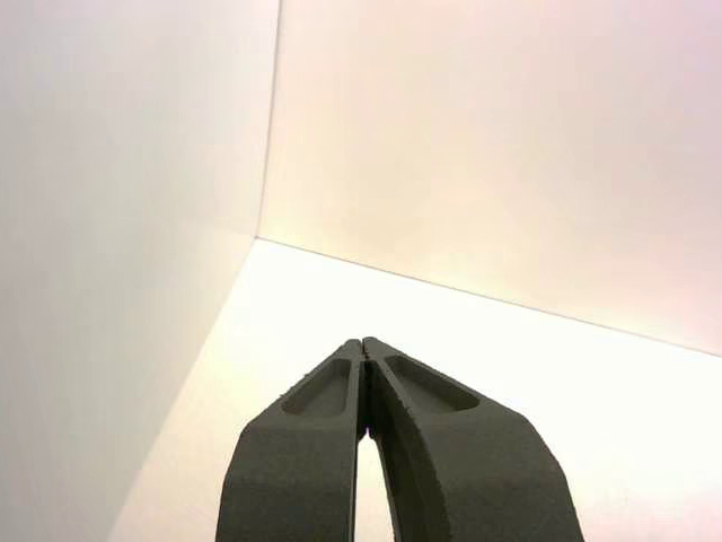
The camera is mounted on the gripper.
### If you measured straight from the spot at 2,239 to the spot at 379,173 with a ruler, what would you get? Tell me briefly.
Approximately 53.8cm.

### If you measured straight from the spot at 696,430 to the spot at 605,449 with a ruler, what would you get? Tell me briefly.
Approximately 16.2cm.

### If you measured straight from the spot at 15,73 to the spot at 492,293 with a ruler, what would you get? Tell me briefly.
Approximately 74.0cm.

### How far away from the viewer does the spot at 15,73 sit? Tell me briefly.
About 22.5cm from the camera.

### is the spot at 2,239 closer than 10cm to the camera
no

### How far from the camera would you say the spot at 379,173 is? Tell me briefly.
Its depth is about 72.3cm.

